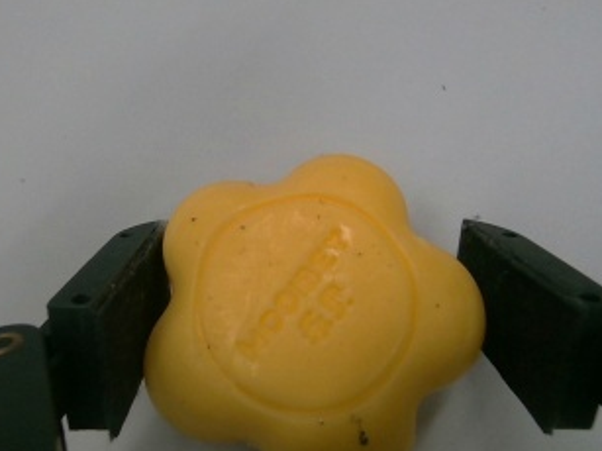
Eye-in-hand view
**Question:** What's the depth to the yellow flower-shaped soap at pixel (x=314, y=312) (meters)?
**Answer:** 0.069

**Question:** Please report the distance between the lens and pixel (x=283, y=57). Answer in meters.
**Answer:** 0.137

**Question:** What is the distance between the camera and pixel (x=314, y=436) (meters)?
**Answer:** 0.064

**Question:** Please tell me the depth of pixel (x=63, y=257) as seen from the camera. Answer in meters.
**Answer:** 0.114

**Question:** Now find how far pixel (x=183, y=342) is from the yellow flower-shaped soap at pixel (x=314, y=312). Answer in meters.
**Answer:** 0.022

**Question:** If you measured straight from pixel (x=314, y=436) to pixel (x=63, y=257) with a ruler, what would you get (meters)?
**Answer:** 0.087

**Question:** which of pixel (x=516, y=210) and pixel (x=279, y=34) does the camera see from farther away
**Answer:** pixel (x=279, y=34)

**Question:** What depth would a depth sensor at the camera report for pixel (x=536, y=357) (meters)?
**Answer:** 0.075

